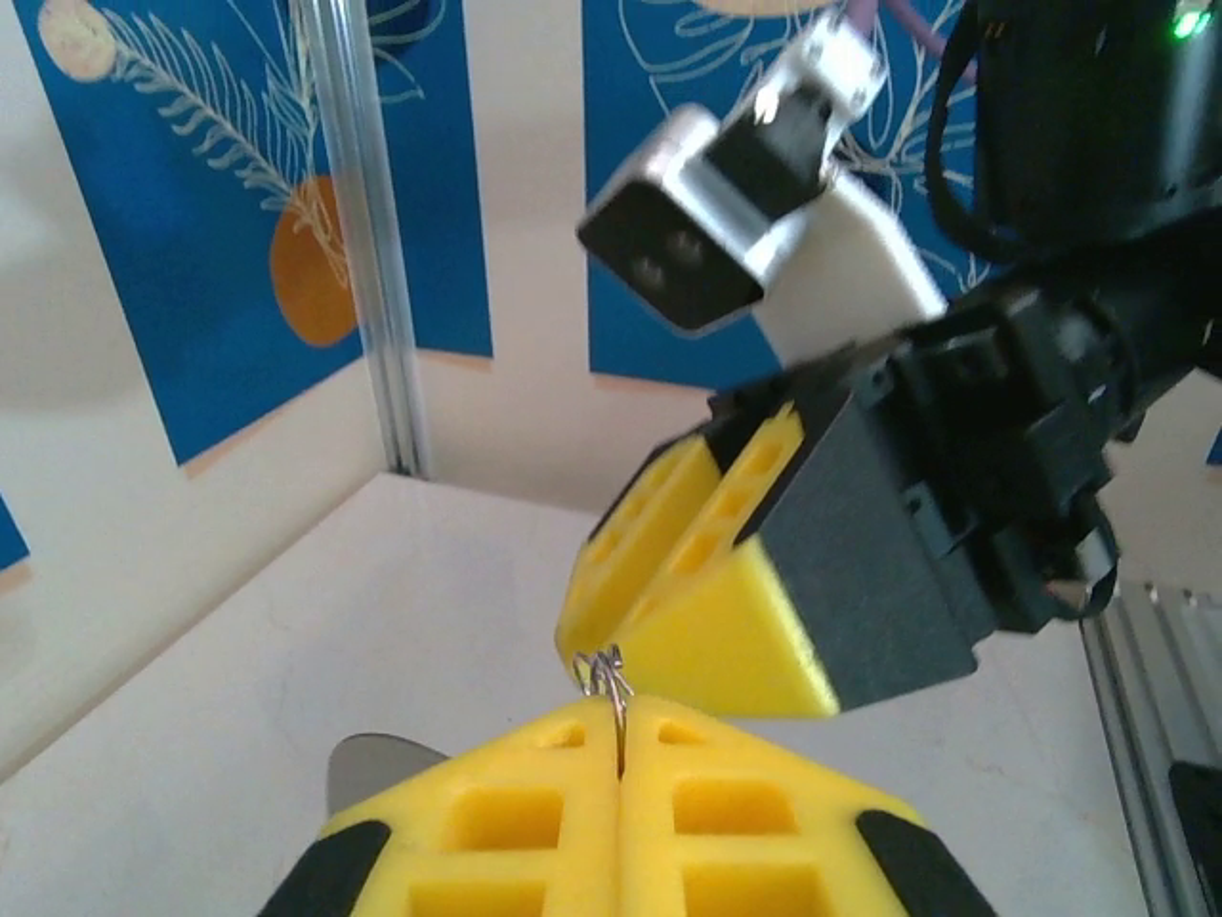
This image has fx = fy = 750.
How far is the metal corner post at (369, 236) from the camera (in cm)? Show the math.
Physical size ≈ 5.5 cm
Edge pixels: (344, 242), (398, 231)
Size in pixels = sqrt((398 - 344)^2 + (242 - 231)^2) = 55 px
Distance from the camera = focal length * physical size / size in pixels = 750 * 5.5 / 55 = 75.0 cm
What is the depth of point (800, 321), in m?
0.19
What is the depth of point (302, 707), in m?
0.56
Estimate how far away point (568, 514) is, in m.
0.77
